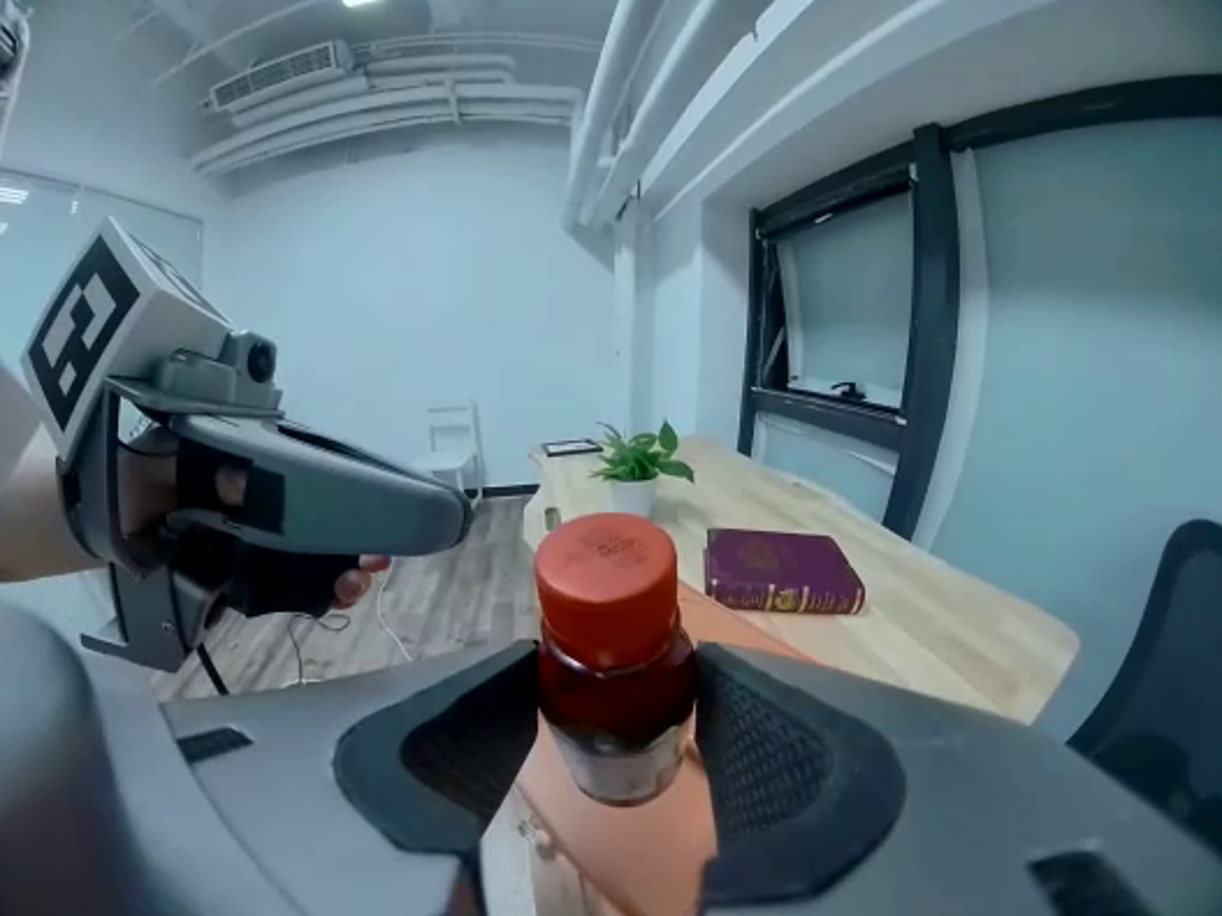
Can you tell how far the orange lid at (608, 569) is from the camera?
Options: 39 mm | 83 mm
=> 83 mm
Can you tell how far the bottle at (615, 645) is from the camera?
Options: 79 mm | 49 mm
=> 79 mm
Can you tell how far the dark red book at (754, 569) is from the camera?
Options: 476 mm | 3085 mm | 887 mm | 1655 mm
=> 476 mm
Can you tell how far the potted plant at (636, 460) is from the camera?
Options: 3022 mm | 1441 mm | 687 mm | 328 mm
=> 687 mm
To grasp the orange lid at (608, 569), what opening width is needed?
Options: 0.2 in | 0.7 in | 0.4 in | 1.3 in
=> 1.3 in
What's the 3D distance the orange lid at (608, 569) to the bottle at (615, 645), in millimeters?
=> 19 mm.
